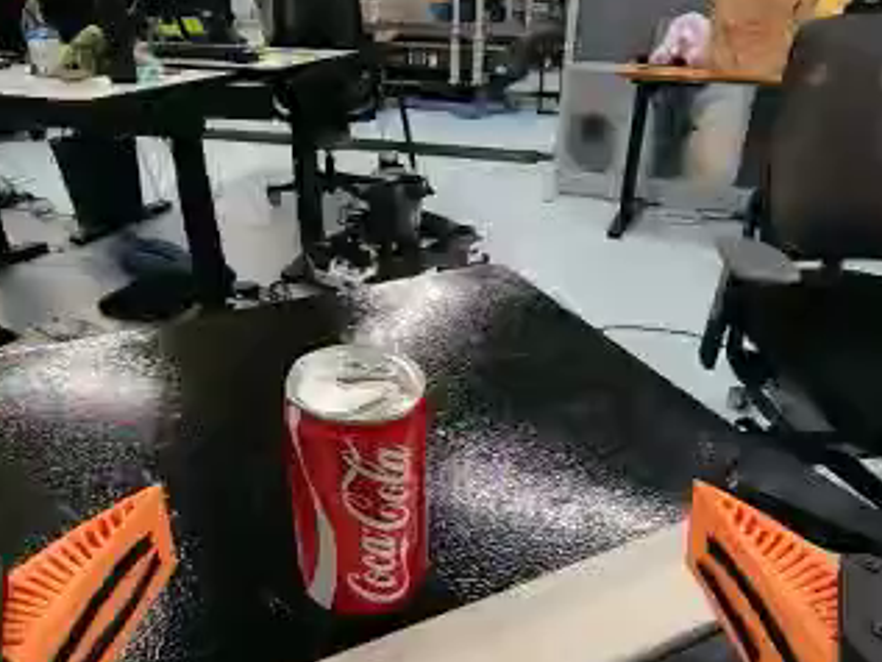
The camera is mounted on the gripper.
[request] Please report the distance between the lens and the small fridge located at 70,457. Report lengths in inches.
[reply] The camera is 14.7 in from the small fridge located at 70,457.
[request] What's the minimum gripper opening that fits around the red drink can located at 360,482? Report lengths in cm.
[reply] Approximately 5.6 cm.
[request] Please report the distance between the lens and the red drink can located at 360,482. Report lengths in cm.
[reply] Somewhere near 25.5 cm.
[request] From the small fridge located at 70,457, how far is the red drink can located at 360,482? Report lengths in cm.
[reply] About 21.2 cm, straight-line.
